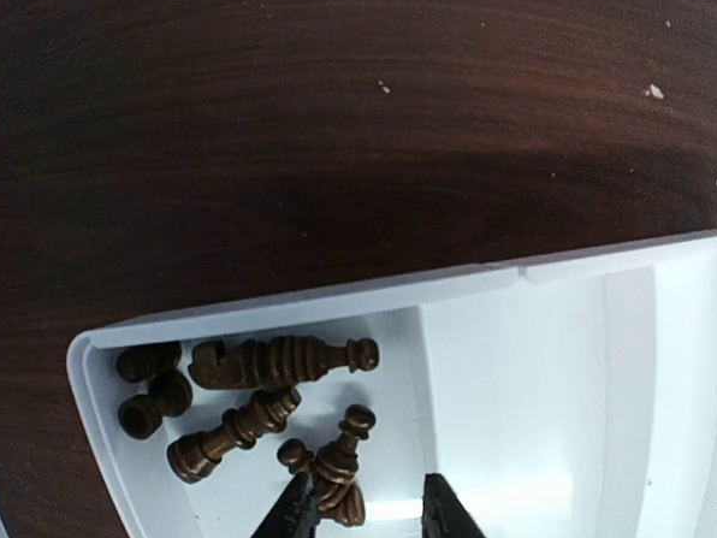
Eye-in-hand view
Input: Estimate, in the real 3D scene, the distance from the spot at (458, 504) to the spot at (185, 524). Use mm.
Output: 121
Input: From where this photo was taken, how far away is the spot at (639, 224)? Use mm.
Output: 142
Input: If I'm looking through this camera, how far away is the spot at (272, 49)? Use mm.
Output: 139
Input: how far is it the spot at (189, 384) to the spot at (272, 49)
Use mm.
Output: 130
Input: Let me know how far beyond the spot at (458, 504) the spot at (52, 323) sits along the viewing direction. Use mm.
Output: 68
